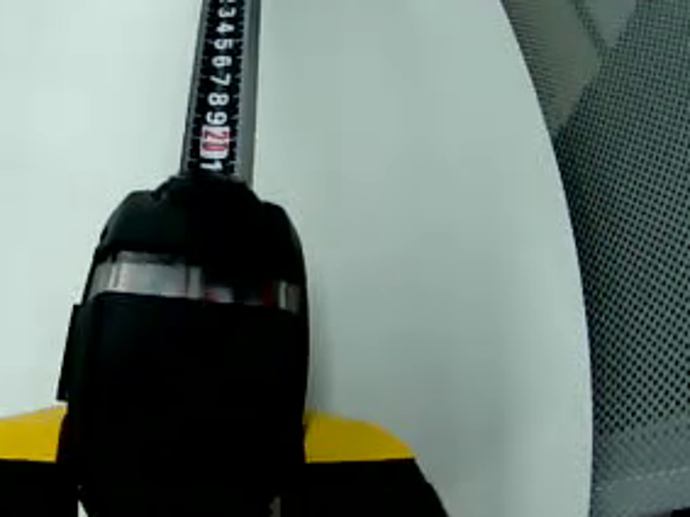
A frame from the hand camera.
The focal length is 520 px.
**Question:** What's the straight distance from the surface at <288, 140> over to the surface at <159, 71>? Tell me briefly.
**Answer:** About 6.4 centimeters, straight-line.

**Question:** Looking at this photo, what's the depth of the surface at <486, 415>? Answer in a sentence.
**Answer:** I'd estimate 18.7 centimeters.

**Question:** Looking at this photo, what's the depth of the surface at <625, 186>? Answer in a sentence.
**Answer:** I'd estimate 24.8 centimeters.

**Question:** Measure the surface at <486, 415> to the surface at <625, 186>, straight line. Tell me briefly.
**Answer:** About 14.7 centimeters.

